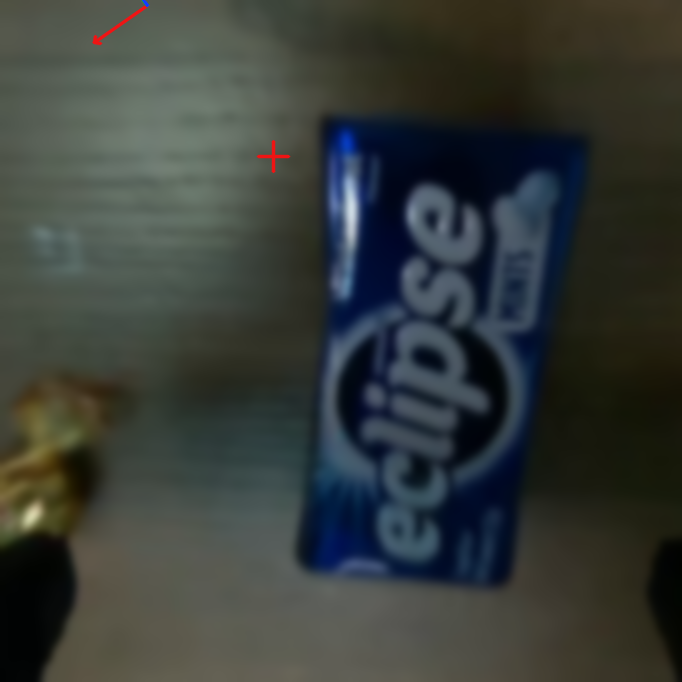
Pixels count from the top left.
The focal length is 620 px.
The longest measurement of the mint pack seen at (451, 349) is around 68 mm.
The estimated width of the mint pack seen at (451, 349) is 32 mm.
